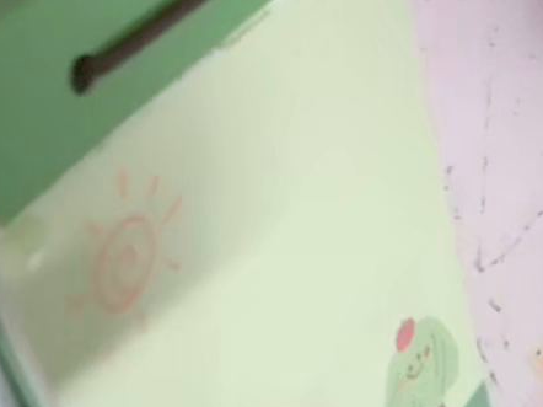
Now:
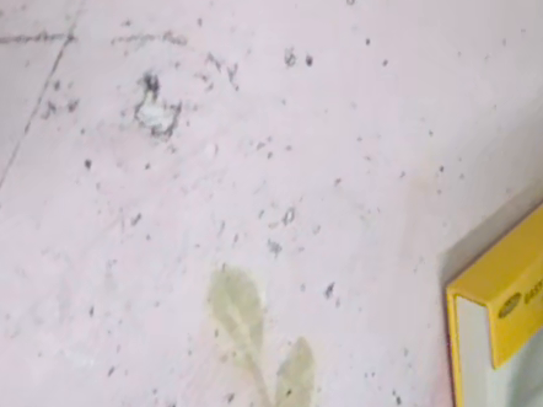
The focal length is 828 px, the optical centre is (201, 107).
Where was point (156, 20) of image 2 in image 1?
out of view
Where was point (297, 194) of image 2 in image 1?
out of view
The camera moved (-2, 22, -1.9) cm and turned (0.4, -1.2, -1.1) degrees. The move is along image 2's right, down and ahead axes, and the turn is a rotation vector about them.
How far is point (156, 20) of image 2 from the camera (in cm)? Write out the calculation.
Match in image 1: out of view, so can't triangulate
Estimated depth ≈ 16.2 cm
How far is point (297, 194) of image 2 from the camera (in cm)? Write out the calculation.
Match in image 1: out of view, so can't triangulate
Estimated depth ≈ 19.4 cm
